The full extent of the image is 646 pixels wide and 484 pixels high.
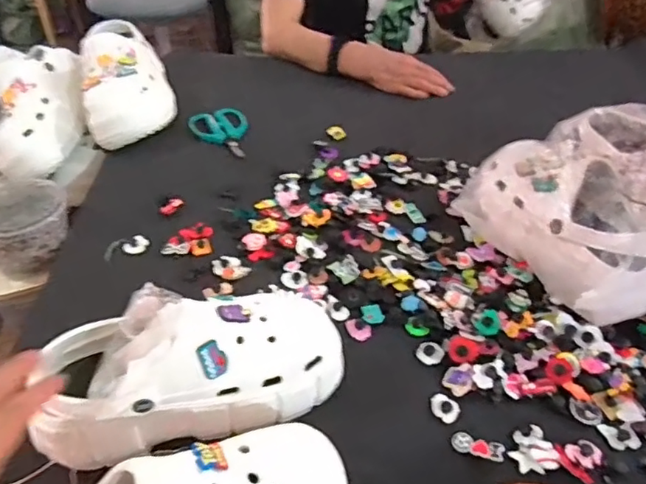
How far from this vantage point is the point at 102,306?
57.2cm

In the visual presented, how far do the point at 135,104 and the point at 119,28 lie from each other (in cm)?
18.0

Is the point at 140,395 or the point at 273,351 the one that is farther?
the point at 273,351

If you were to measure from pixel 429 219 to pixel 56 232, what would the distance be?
460 millimetres

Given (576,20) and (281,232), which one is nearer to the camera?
(281,232)

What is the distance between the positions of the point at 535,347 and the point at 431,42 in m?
1.040

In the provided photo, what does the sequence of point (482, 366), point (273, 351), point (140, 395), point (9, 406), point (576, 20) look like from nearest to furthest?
point (9, 406) < point (140, 395) < point (273, 351) < point (482, 366) < point (576, 20)

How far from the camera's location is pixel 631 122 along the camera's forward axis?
568 mm

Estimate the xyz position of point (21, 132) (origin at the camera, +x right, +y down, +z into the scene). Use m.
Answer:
(-0.409, -0.148, 0.769)

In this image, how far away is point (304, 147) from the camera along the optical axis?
2.637 ft

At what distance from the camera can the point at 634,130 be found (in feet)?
1.831

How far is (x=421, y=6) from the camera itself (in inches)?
46.43

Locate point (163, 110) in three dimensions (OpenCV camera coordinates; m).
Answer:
(-0.229, -0.189, 0.808)

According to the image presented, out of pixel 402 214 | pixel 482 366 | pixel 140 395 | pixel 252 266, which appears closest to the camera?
pixel 140 395

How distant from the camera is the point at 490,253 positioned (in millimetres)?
638

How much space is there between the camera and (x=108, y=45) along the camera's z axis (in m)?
0.813

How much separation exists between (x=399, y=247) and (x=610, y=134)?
254mm

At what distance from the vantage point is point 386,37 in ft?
3.886

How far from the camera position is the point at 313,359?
46.7 centimetres

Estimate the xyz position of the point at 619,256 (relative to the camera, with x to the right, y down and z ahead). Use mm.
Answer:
(269, 13, 505)

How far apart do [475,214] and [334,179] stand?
19.6 cm

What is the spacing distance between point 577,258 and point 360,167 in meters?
0.327

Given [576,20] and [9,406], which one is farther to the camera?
[576,20]
